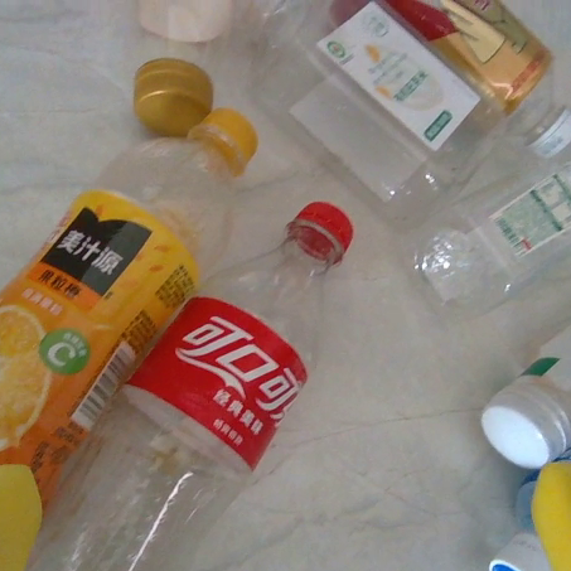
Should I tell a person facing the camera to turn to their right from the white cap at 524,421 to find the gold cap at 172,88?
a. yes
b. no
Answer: a
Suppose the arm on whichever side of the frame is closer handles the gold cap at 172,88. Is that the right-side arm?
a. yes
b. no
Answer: b
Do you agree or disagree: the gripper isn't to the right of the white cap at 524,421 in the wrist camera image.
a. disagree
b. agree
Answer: b
